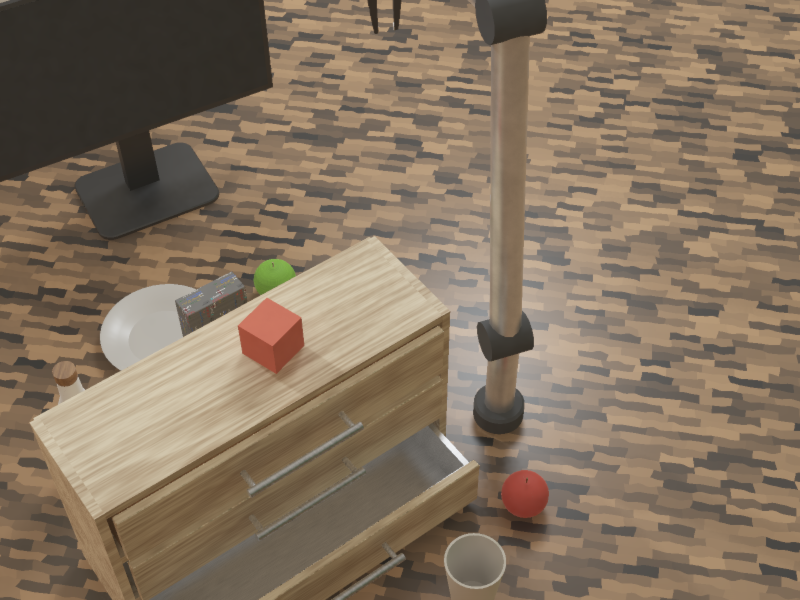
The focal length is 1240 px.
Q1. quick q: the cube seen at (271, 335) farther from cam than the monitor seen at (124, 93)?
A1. nope

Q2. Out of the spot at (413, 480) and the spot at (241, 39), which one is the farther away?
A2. spot at (241, 39)

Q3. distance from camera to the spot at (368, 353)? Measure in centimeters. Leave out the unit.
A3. 154

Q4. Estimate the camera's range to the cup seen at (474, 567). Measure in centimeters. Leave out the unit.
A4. 166

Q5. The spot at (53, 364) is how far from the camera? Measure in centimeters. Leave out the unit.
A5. 194

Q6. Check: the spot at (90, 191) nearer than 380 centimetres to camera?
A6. yep

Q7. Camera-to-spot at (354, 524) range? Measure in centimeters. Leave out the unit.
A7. 173

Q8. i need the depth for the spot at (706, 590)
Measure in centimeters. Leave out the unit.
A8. 168

